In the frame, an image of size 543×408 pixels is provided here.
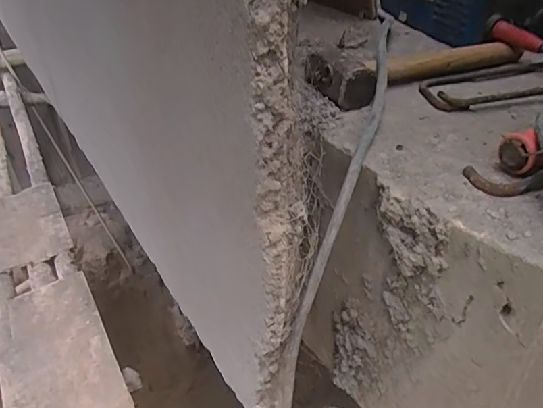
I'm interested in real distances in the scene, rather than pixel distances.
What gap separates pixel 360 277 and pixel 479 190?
172 mm

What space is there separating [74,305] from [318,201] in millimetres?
1613

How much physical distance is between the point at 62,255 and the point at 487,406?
197.6 centimetres

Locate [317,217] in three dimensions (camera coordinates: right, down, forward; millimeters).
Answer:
(51, 15, 528)

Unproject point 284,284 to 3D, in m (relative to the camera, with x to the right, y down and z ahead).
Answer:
(0.012, 0.073, 0.443)

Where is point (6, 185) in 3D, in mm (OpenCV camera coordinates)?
(-1321, -93, 2403)

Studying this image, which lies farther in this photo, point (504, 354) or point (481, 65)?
point (481, 65)

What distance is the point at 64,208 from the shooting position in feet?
8.583

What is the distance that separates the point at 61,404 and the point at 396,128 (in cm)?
150.0

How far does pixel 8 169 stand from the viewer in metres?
2.611

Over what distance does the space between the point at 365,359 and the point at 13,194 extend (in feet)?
7.493

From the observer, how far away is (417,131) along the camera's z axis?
0.501 metres

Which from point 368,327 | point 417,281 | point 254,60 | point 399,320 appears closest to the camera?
point 254,60

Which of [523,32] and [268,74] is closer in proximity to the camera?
[268,74]

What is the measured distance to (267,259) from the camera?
42.4 centimetres

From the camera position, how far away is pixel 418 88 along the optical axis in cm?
58.4

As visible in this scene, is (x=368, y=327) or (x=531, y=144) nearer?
(x=531, y=144)

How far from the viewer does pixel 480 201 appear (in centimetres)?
39.2

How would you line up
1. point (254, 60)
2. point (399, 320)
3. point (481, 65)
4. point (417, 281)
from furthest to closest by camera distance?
point (481, 65), point (399, 320), point (417, 281), point (254, 60)

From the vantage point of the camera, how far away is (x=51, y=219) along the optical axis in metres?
2.253

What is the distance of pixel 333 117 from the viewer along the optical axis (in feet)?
1.695

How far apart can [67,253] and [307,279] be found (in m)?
1.872

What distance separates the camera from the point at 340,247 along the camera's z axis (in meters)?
0.547
